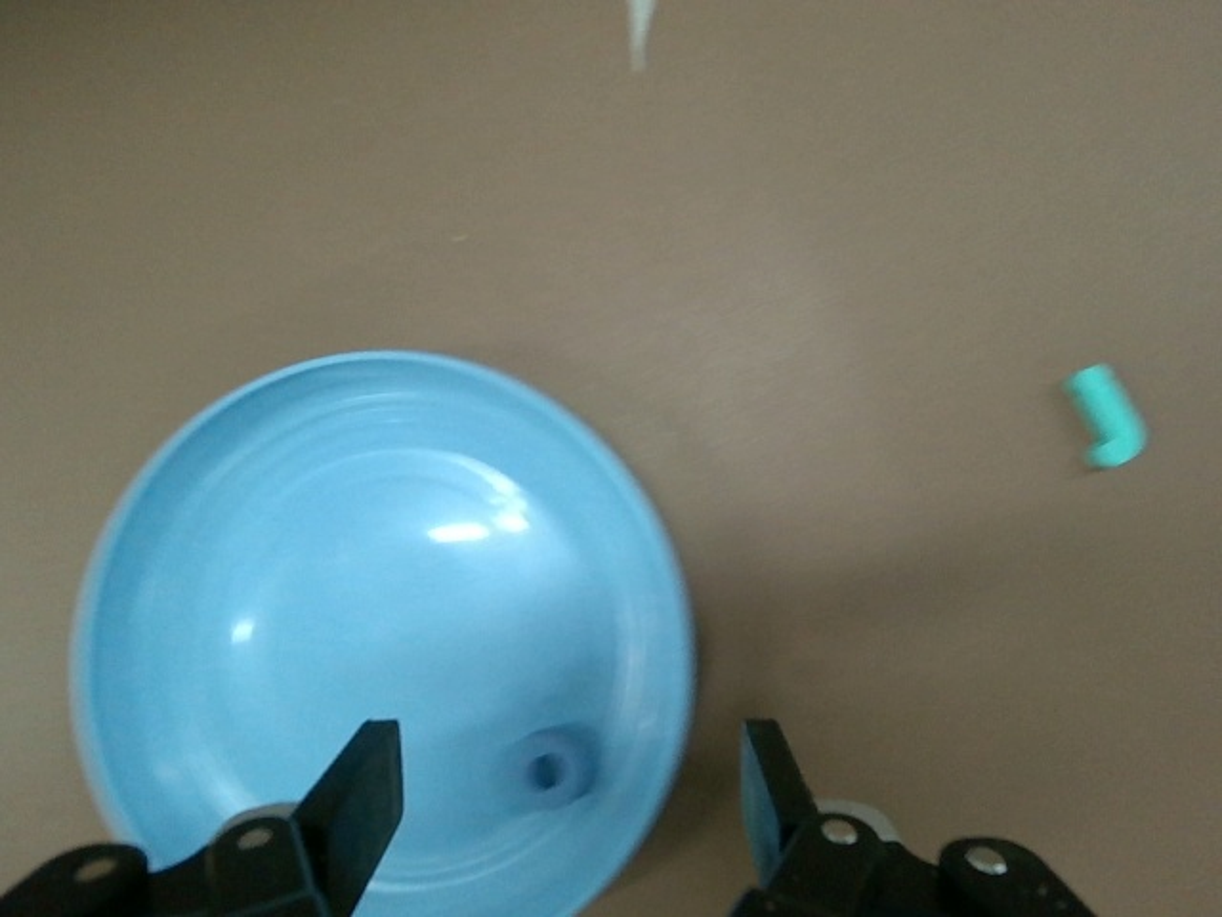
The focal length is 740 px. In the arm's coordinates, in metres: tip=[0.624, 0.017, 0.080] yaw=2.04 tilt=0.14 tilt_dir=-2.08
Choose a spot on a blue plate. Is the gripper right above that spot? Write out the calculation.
Blue plate: at (379, 535)
Spot straight below the gripper: (605, 662)
Error right in the picture ≈ -0.078 m
Error up in the picture ≈ 0.043 m
Picture right, in the arm's axes = (cos(yaw), sin(yaw)) = (cos(2.04), sin(2.04)) = (-0.452, 0.892)
Picture up, in the arm's axes = (-sin(yaw), cos(yaw)) = (-0.892, -0.452)
Move = error right × picture right + error up × picture up = -0.078 × (-0.452, 0.892) + 0.043 × (-0.892, -0.452) = (-0.003, -0.089) m
New position = tip + move = (0.624, 0.017) + (-0.003, -0.089) = (0.621, -0.072) m
Length of the move = √((-0.003)² + (-0.089)²) = 0.089 m
Lined up (within 0.02 m)? 0.089 ≥ 0.02, so no
